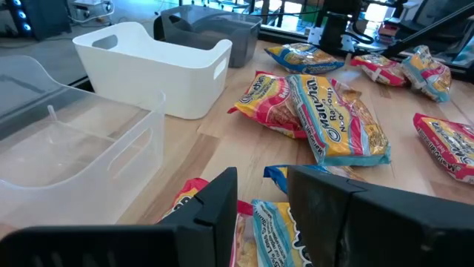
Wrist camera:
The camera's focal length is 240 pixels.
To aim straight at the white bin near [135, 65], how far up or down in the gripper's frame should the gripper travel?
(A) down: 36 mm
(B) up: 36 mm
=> B
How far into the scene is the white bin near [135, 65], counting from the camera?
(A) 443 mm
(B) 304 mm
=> B
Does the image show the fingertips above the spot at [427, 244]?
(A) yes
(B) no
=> A
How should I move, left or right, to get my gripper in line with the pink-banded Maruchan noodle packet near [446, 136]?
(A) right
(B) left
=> A
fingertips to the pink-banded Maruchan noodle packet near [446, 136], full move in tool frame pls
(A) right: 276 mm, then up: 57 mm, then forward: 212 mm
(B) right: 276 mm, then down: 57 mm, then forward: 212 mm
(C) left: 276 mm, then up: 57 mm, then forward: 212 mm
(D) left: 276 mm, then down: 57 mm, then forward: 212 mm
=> B
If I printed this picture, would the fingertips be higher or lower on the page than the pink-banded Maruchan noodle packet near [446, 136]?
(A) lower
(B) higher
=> A
